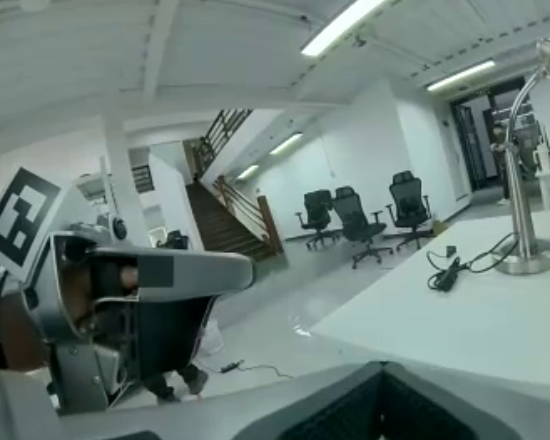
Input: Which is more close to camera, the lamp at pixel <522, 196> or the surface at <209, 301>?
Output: The surface at <209, 301>.
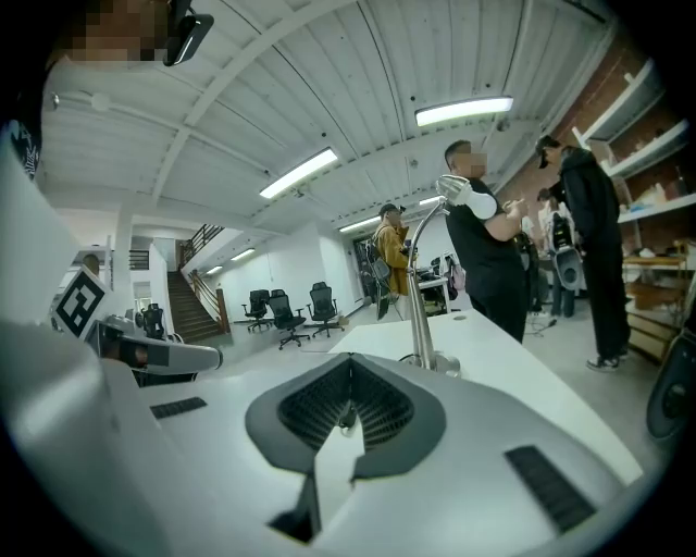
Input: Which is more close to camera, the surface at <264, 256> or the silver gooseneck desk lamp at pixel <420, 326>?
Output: The silver gooseneck desk lamp at pixel <420, 326>.
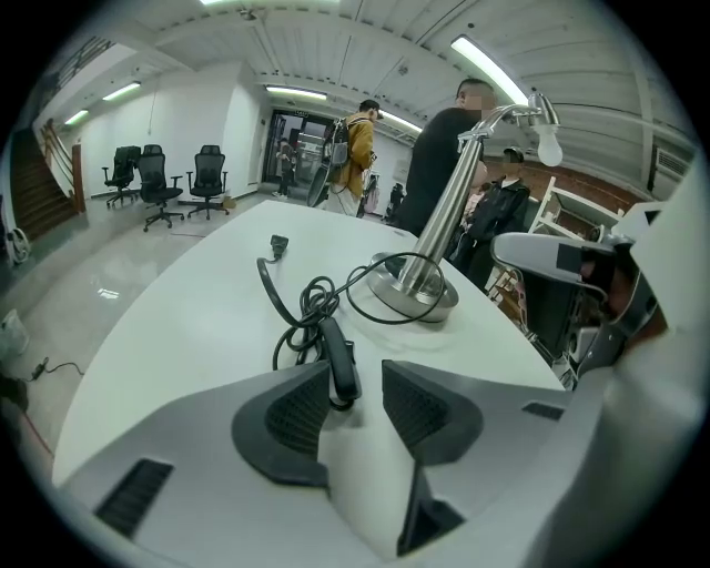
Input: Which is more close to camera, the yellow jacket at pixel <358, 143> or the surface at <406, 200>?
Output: The surface at <406, 200>.
